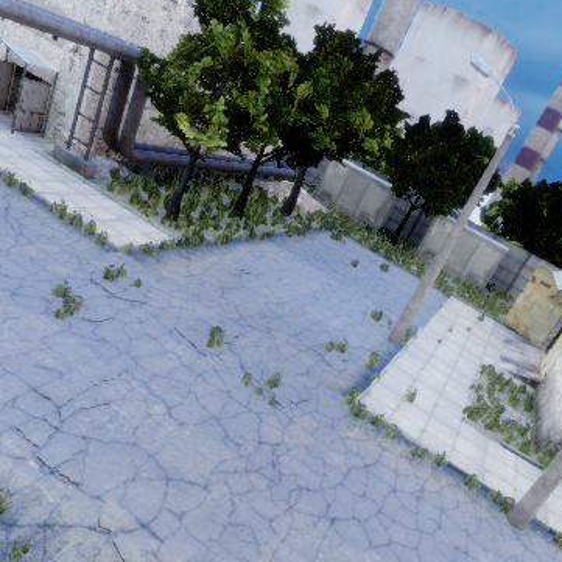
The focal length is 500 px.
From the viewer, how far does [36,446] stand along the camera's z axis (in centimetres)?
891

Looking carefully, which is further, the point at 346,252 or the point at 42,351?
the point at 346,252

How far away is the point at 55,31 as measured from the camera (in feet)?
59.3

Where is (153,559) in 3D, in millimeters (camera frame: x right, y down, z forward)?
(-1893, 4277, 7668)

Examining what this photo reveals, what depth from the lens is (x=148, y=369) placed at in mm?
11947

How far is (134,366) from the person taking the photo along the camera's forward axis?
38.9 feet

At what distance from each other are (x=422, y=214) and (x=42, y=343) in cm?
3209

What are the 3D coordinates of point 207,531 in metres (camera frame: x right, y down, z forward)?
(-1.19, 4.30, 8.47)

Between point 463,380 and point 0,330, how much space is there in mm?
15101

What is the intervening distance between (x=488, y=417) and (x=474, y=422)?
1.29 metres

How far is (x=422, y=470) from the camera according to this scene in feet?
40.1

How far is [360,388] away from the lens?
48.9 ft

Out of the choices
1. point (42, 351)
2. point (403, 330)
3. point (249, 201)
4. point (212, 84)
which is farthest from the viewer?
point (249, 201)

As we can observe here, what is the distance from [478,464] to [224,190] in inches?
805

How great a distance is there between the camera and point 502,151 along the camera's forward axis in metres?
16.4

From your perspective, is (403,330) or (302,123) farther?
(302,123)

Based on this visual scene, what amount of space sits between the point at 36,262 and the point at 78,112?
31.7 ft

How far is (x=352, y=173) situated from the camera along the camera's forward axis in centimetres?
3666

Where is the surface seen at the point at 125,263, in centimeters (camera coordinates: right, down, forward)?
(-468, -45, 1638)

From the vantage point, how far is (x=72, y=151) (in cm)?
2233

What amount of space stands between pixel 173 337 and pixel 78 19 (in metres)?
16.0

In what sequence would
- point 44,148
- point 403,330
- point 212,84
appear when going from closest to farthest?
point 403,330 < point 212,84 < point 44,148

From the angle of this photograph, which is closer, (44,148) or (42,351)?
(42,351)
